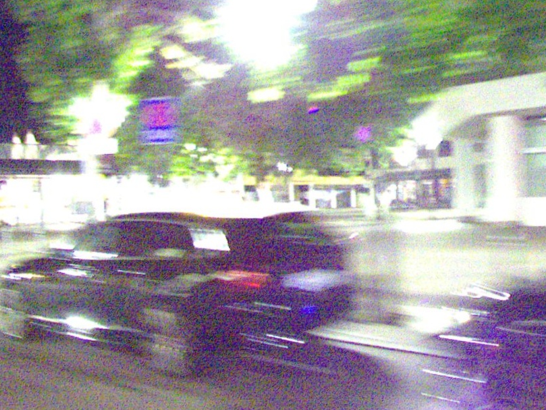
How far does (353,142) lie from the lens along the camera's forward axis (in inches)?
1220

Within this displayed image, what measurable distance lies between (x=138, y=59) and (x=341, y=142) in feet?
65.4

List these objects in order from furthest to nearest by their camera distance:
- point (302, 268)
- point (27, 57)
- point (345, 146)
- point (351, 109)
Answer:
point (345, 146)
point (351, 109)
point (27, 57)
point (302, 268)

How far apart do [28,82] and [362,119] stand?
842 inches

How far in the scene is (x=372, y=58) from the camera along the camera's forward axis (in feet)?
24.6

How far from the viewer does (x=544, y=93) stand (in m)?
17.3

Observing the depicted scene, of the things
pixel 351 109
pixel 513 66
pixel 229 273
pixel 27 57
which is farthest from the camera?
pixel 351 109

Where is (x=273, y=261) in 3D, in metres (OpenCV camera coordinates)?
(0.02, 0.45, 5.61)

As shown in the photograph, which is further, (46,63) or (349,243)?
(46,63)

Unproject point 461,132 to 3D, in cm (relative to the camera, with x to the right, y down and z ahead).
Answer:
(718, -268, 2481)

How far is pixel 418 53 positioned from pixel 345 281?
2720 millimetres

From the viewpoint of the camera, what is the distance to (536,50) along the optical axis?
20.7ft

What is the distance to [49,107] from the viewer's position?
1254cm

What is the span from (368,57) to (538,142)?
14645mm

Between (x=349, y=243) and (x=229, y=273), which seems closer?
(x=229, y=273)

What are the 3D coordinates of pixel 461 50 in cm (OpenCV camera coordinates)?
(208, -165, 718)

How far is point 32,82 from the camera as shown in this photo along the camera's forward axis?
11944 mm

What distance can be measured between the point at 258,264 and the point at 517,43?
3305 millimetres

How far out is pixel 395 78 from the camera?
7.03 metres

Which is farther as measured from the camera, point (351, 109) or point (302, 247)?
point (351, 109)

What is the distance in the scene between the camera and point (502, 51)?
6417 mm

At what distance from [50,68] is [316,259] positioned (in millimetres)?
7693

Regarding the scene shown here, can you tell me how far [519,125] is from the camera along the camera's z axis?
19.7m
